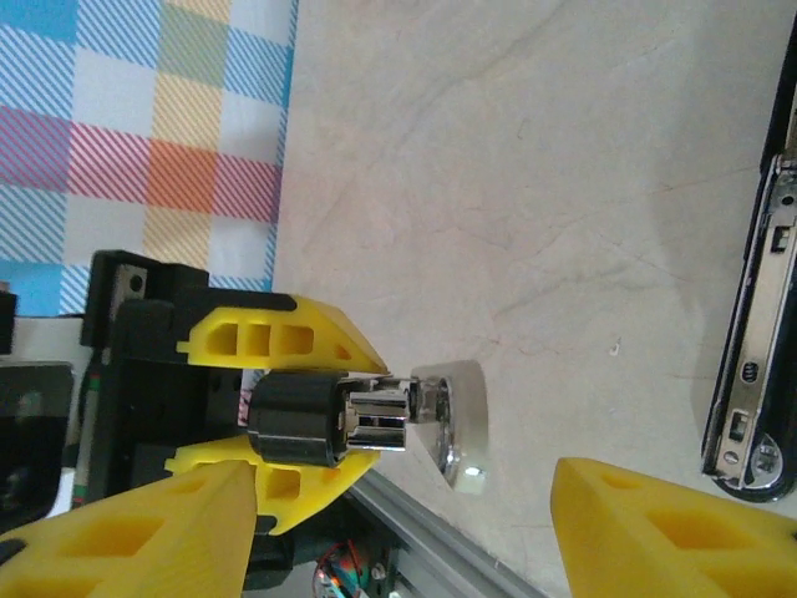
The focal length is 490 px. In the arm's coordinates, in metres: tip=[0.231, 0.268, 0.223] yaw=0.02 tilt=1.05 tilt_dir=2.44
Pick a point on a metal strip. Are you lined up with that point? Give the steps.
Metal strip: pixel (463, 569)
Going straight down, the gripper lands at: (754, 421)
Offset right in the picture ≈ -0.211 m
Offset up in the picture ≈ -0.125 m
Picture right, in the arm's axes = (cos(yaw), sin(yaw)) = (cos(0.02), sin(0.02)) = (1.000, 0.020)
Picture up, in the arm's axes = (-sin(yaw), cos(yaw)) = (-0.020, 1.000)
Move = offset right × picture right + offset up × picture up = -0.211 × (1.000, 0.020) + (-0.125) × (-0.020, 1.000) = (-0.208, -0.129) m
New position = tip + move = (0.231, 0.268) + (-0.208, -0.129) = (0.023, 0.139) m
Length of the move = √((-0.208)² + (-0.129)²) = 0.245 m
Lined up (within 0.02 m)? 0.245 ≥ 0.02, so no
